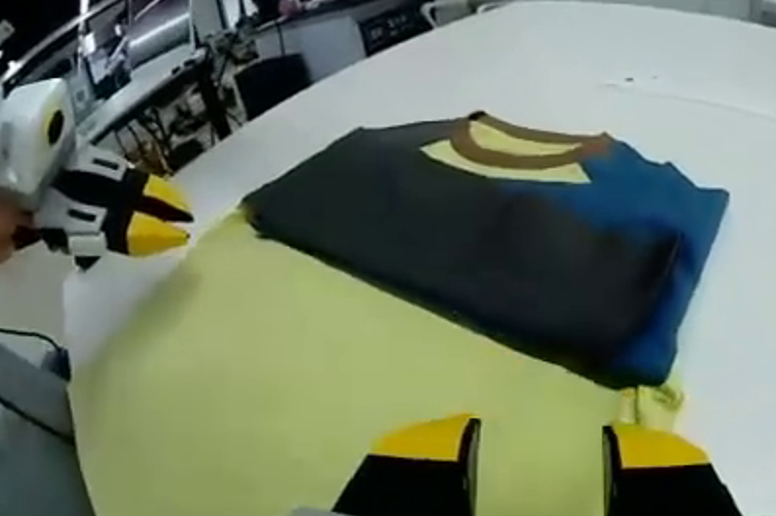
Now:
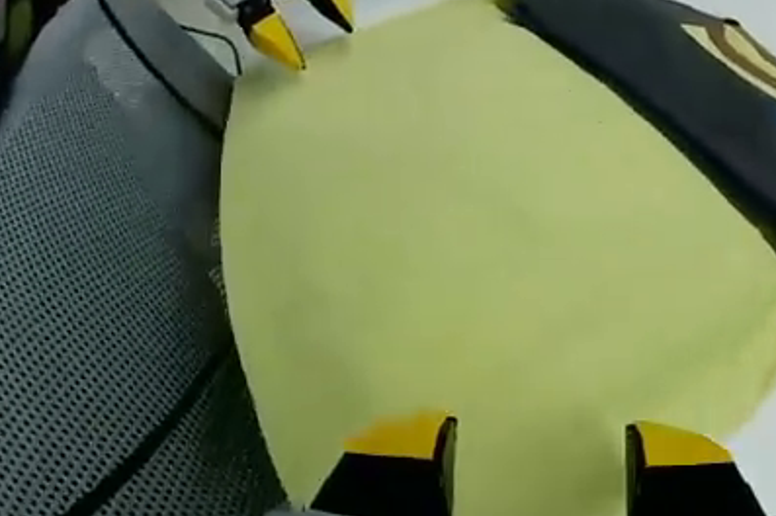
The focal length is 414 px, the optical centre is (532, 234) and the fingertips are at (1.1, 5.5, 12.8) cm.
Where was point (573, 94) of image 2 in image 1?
[330, 299]
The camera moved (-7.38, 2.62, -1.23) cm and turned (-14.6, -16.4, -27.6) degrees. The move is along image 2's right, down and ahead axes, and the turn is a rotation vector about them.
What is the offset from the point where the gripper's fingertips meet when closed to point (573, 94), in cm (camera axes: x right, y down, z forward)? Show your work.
In image 1: (330, 299)
Lens distortion: too large to triangulate
Depth by eye ≈ 24.4 cm
Right of the camera ≈ 2.5 cm
Down from the camera ≈ -8.6 cm
From the fingertips = (right, down, depth) - fingertips = (2.5, -8.6, 24.4) - (1.1, 5.5, 12.8) = (1.4, -14.1, 11.6) cm
Between the fingers? no
